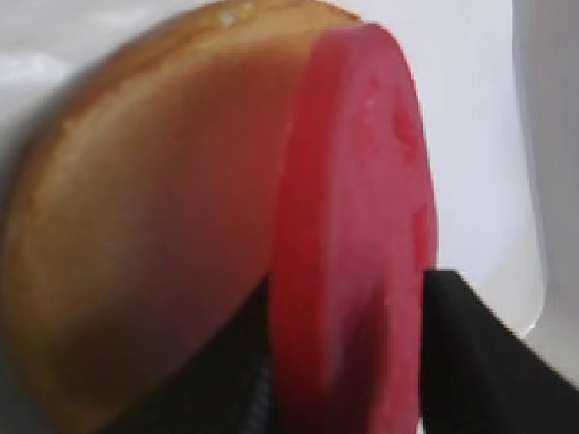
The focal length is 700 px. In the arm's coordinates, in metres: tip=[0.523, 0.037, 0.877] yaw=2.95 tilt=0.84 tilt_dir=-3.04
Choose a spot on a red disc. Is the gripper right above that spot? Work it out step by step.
Red disc: pixel (334, 420)
Spot straight below the gripper: (222, 269)
Gap right in the picture ≈ -0.028 m, after correcting for the viewing angle (in raw pixels, the point is right of the landing spot)
Gap up in the picture ≈ 0.001 m
Picture right, in the arm's axes = (cos(yaw), sin(yaw)) = (cos(2.95), sin(2.95)) = (-0.982, 0.190)
Picture up, in the arm's axes = (-sin(yaw), cos(yaw)) = (-0.190, -0.982)
Move = gap right × picture right + gap up × picture up = -0.028 × (-0.982, 0.190) + 0.001 × (-0.190, -0.982) = (0.027, -0.006) m
Goal = tip + move = (0.523, 0.037) + (0.027, -0.006) = (0.550, 0.031) m
Length of the move = √(0.027² + (-0.006)²) = 0.028 m
Lined up (within 0.02 m)? 0.028 ≥ 0.02, so no
